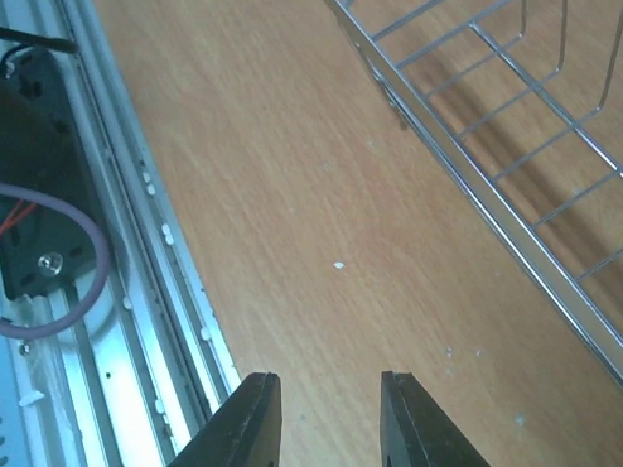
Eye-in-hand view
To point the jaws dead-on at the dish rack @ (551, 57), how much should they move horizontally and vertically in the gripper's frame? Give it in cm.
Right by 12.8 centimetres, up by 3.5 centimetres.

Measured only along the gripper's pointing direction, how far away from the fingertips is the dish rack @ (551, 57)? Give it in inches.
Roughly 9.1 inches.

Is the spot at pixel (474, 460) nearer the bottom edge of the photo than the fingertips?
Yes.

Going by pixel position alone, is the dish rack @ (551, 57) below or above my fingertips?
Above.

